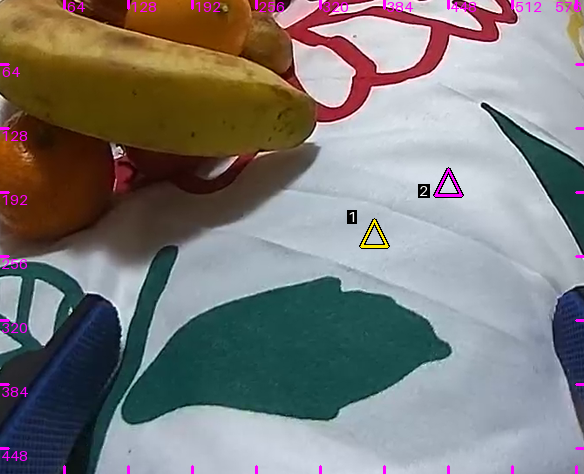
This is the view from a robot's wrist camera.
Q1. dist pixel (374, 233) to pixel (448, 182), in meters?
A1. approximately 0.025 m

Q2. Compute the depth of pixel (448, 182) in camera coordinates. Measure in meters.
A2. approximately 0.128 m

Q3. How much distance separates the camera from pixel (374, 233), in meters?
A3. approximately 0.121 m

